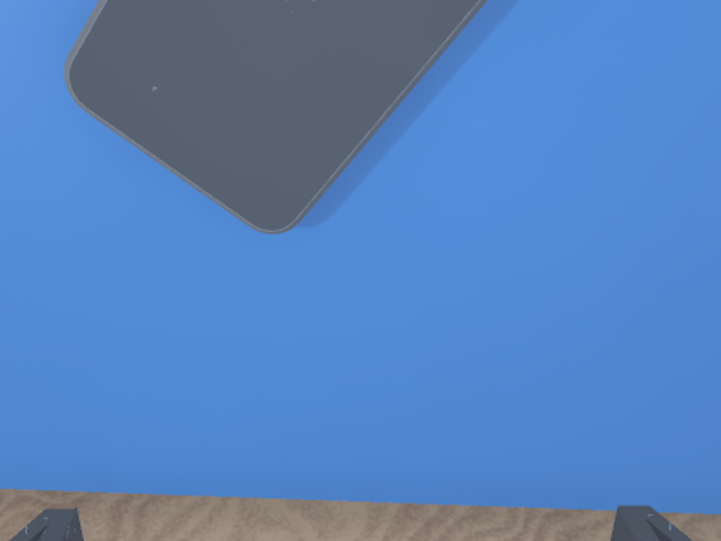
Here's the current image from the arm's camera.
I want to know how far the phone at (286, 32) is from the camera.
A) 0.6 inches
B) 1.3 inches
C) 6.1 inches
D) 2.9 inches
C) 6.1 inches
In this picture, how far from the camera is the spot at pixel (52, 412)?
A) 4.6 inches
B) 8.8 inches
B) 8.8 inches
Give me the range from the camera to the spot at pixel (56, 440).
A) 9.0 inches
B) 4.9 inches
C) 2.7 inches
A) 9.0 inches
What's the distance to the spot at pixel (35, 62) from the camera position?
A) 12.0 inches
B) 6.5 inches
B) 6.5 inches
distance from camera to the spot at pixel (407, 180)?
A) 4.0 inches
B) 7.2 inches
B) 7.2 inches
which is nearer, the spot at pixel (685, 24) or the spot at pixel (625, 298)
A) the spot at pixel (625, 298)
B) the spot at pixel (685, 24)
B) the spot at pixel (685, 24)
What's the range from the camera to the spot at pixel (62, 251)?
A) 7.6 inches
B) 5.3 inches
A) 7.6 inches
